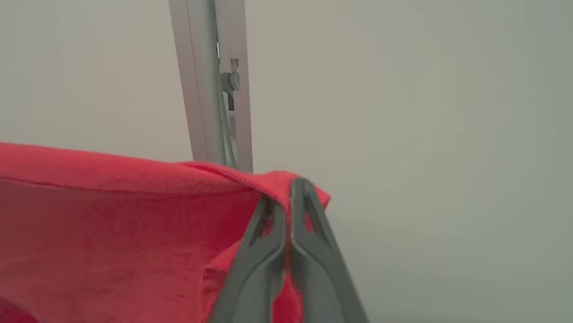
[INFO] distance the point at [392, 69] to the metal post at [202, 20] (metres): 0.200
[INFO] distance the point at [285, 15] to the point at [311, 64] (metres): 0.055
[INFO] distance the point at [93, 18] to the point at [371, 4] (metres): 0.288
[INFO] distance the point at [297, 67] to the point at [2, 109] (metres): 0.373
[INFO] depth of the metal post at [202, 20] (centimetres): 35.1
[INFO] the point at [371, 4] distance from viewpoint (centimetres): 32.0
